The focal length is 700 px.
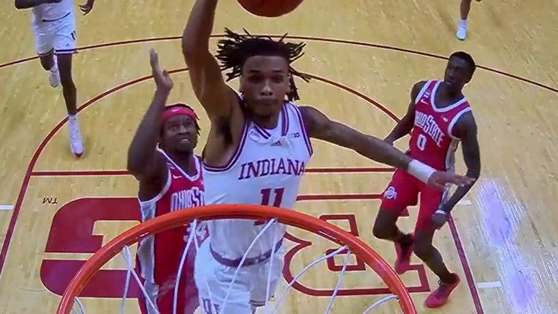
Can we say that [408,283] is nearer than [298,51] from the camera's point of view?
No

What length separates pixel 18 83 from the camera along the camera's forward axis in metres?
6.15

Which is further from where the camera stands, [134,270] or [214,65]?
[134,270]

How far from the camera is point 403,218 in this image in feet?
15.1

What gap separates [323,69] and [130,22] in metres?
2.26

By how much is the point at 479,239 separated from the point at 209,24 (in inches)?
114

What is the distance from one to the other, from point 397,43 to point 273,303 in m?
3.98

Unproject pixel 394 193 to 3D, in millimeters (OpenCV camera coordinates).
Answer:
(626, 199, 3847)

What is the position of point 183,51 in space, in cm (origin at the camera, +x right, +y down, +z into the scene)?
(-30, -34, 223)

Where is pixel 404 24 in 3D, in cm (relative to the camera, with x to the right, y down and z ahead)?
(129, -137, 733)

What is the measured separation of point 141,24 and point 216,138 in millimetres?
5119

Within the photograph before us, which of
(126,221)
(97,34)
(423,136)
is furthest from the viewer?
(97,34)

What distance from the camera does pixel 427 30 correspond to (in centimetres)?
718

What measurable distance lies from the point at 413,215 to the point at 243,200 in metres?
2.27

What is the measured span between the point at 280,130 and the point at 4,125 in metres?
3.77

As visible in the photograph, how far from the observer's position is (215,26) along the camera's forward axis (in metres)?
7.10

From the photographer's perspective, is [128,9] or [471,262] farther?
[128,9]

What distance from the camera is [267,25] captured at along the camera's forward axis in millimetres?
7312

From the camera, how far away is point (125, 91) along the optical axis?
6010mm

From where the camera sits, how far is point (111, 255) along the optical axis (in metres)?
2.65

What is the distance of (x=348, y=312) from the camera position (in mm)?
3916

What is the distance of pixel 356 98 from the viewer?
19.4ft

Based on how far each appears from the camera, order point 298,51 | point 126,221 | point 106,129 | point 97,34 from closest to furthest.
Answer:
point 298,51 → point 126,221 → point 106,129 → point 97,34
